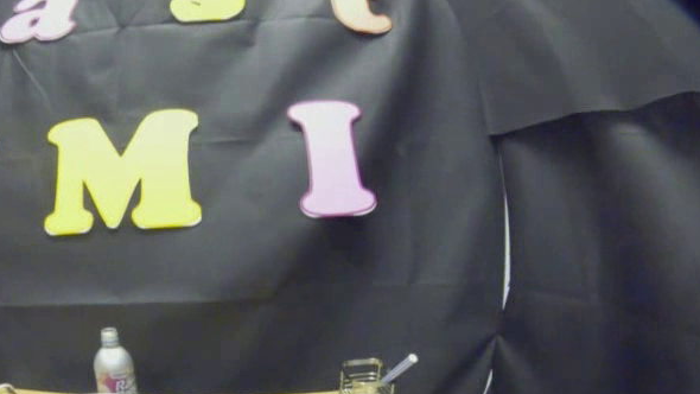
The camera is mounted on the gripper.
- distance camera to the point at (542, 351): 74 cm
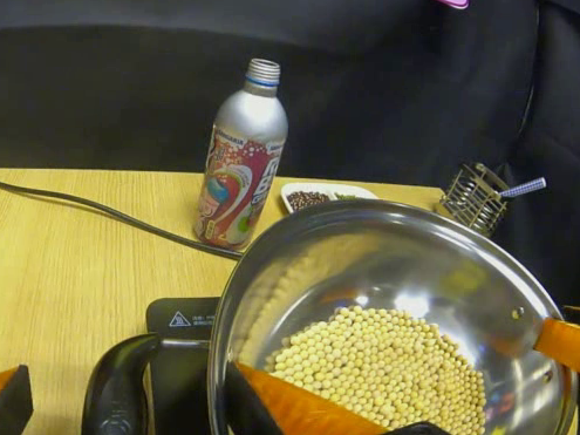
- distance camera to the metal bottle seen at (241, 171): 30 cm
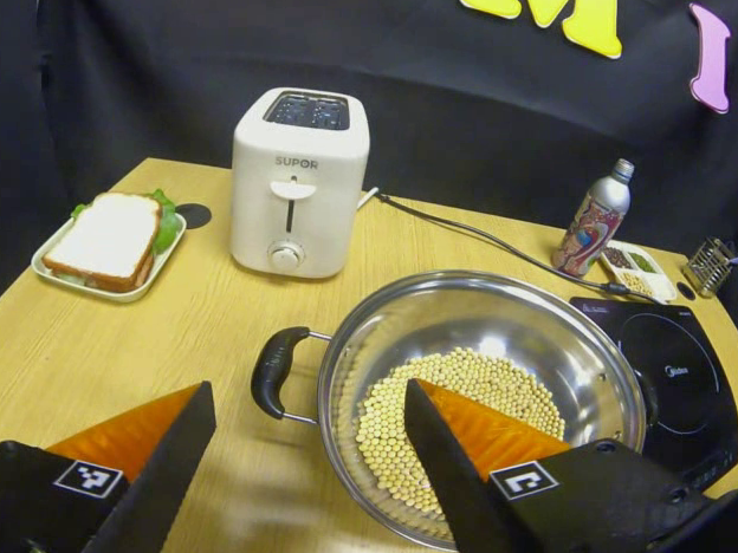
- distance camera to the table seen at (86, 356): 24 cm
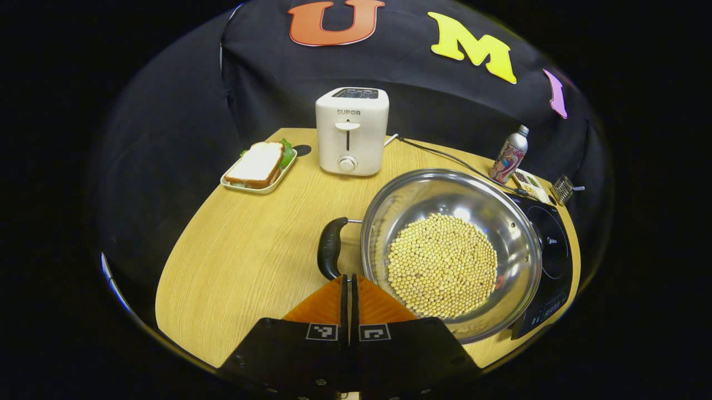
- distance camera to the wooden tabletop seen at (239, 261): 20 cm
